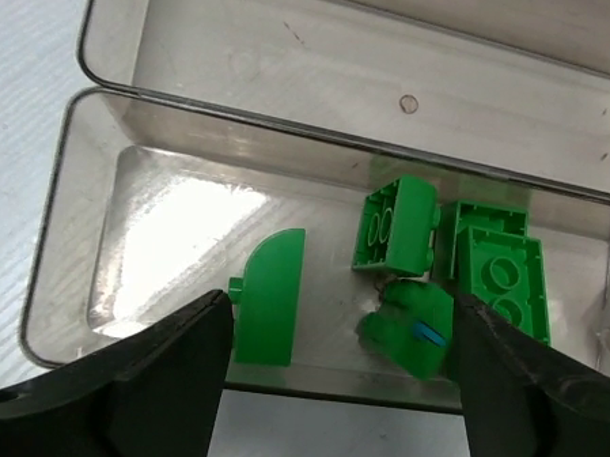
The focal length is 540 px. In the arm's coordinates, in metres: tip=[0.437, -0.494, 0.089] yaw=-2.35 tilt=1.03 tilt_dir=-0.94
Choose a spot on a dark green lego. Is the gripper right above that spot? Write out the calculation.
Dark green lego: pixel (401, 212)
Going straight down, the gripper lands at: (302, 305)
Error right in the image ≈ 0.026 m
Error up in the image ≈ 0.031 m
Image right, in the arm's axes = (cos(yaw), sin(yaw)) = (cos(-2.35), sin(-2.35)) = (-0.703, -0.711)
Image up, in the arm's axes = (-sin(yaw), cos(yaw)) = (0.711, -0.703)
Move = error right · image right + error up · image up = 0.026 · (-0.703, -0.711) + 0.031 · (0.711, -0.703) = (0.004, -0.040) m
New position = tip + move = (0.437, -0.494) + (0.004, -0.040) = (0.441, -0.534) m
Length of the move = √(0.004² + (-0.040)²) = 0.040 m
Lined up (within 0.02 m)? 0.040 ≥ 0.02, so no
